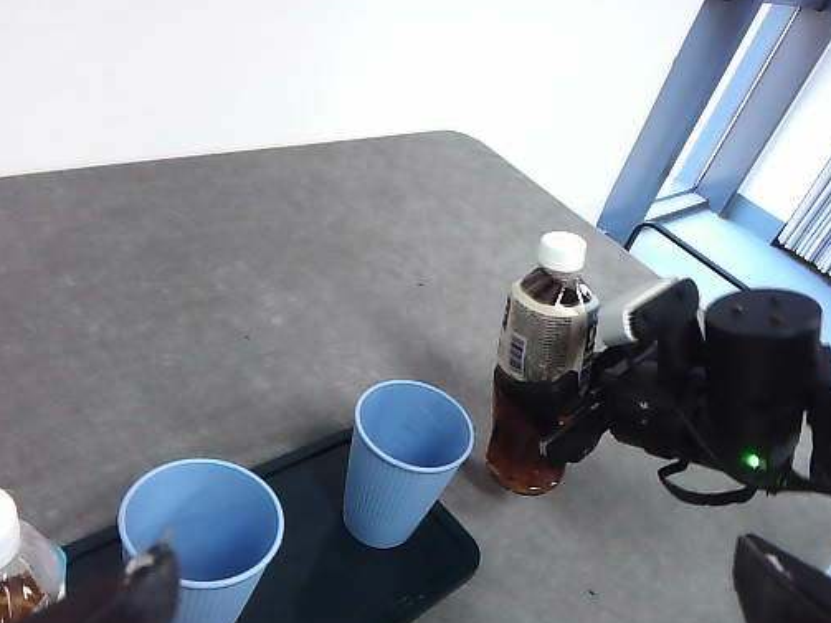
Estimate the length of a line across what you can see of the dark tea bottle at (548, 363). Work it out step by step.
Actual size ≈ 6.6 cm
Edges: (498, 356), (588, 369)
Size in the image = √((588 − 498)² + (369 − 356)²) = 91 px
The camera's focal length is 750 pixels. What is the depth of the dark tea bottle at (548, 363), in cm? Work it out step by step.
Depth = focal length × actual size / size in the image = 750 × 6.6 / 91 = 54.4 cm
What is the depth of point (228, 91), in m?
0.863
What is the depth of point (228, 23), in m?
0.805
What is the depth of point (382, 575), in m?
0.547
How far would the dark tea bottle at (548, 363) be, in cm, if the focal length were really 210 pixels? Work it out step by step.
Depth = focal length × actual size / size in the image = 210 × 6.6 / 91 = 15.2 cm
